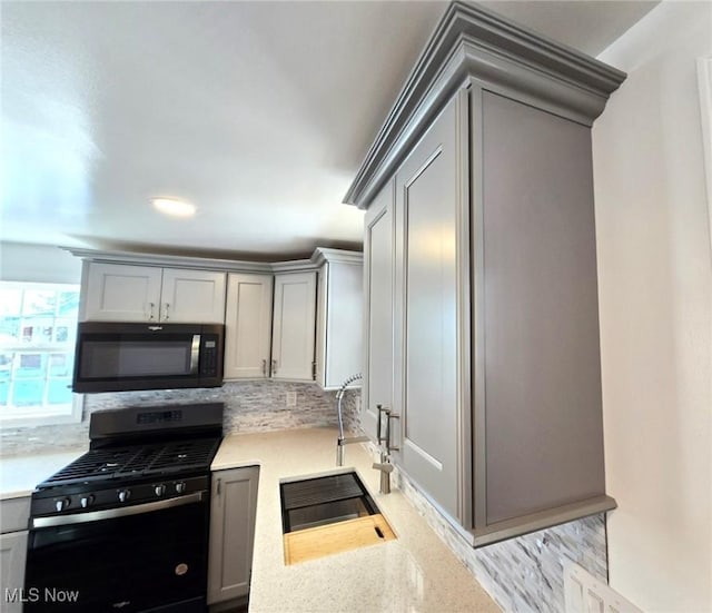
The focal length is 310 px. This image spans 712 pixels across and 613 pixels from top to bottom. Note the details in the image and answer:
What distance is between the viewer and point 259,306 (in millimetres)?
2527

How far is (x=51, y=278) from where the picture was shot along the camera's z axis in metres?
2.34

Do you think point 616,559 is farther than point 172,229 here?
No

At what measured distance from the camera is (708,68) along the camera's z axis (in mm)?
538

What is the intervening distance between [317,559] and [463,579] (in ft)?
1.75

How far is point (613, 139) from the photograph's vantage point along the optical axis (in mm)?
701

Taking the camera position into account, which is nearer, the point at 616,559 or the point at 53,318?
the point at 616,559

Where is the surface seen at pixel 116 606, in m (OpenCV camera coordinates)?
(-1.33, 1.67, 1.70)

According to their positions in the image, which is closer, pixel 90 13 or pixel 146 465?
pixel 90 13

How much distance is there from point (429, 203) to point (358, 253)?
57.4 inches

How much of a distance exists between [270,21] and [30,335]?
9.62 ft

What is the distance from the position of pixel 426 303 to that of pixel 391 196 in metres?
0.45

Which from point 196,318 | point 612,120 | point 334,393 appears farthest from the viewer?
point 334,393

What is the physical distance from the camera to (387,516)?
4.68 ft

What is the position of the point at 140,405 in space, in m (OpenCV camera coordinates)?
(-1.69, 0.78, 2.39)

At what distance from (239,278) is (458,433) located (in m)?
2.27

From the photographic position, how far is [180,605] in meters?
1.82

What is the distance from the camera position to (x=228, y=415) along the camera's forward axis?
8.60 ft

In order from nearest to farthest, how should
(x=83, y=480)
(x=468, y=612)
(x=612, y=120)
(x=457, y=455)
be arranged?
(x=457, y=455) → (x=612, y=120) → (x=468, y=612) → (x=83, y=480)

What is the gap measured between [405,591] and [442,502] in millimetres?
663

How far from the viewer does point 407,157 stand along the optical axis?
89cm

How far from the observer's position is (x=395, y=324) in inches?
36.8

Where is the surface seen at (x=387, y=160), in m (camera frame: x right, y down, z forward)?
(0.10, -0.46, 0.96)
